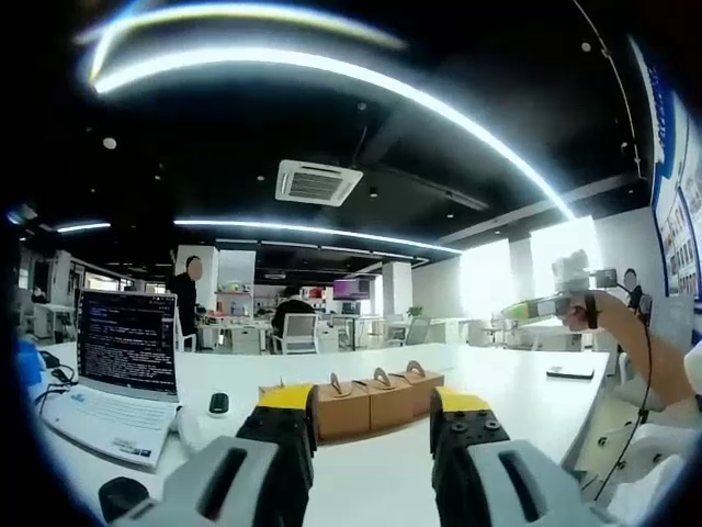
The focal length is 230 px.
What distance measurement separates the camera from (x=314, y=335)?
2938mm

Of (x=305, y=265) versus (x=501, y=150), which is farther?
(x=305, y=265)

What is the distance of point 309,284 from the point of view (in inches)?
217.06

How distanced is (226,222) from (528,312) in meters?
4.593

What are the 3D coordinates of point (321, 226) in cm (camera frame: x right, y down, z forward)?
(-91.5, -108.8, 442.7)

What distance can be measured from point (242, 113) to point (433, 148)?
2284 mm

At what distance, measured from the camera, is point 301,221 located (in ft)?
13.912

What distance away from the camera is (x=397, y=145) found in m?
2.445

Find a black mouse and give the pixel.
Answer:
(219, 403)

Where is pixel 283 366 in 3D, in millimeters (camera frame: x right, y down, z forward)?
(-356, 355, 882)

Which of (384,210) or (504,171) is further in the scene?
(384,210)

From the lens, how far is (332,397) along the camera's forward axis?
1.187 feet

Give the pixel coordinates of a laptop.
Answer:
(114,368)

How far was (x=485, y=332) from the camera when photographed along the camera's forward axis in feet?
14.741

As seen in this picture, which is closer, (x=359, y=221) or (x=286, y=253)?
(x=359, y=221)

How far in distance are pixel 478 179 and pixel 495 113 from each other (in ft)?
4.573

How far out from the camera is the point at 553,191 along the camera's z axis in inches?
92.88

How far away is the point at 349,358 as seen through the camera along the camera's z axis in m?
1.089

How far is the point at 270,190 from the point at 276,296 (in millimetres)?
2866
